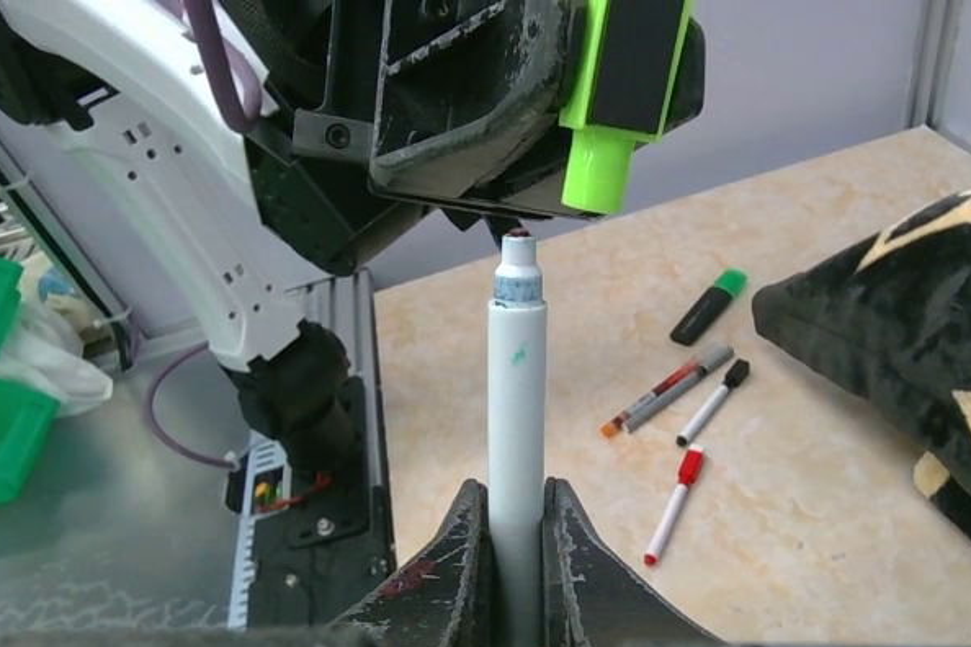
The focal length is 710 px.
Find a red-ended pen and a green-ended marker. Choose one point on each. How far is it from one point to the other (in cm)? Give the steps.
Red-ended pen: pixel (690, 464), depth ≈ 55.6 cm
Green-ended marker: pixel (613, 113), depth ≈ 9.7 cm
Difference across the image ≈ 14.0 cm
Depth difference = 55.6 - 9.7 = 45.9 cm
Total distance = sqrt(difference across the image^2 + depth difference^2) = sqrt(14.0^2 + 45.9^2) = 48.0 cm
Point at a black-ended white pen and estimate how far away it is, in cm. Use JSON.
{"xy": [739, 371], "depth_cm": 61.7}
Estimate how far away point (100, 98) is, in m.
0.41
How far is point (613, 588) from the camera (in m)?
0.09
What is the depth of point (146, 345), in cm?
85.0
